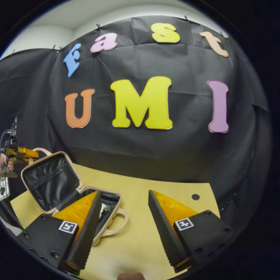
From the camera's viewpoint, the closer of pixel <221, 119> and pixel <206, 183> is pixel <221, 119>.
Pixel <202, 113> appears at a camera distance of 63.9 cm.
Pixel <148, 75> lies at roughly 67.1 cm from the camera.
The distance from the camera to pixel <194, 134> is 68.4 cm.
Between pixel <169, 175> and pixel <148, 85>, the object deeper in the scene is pixel <169, 175>.
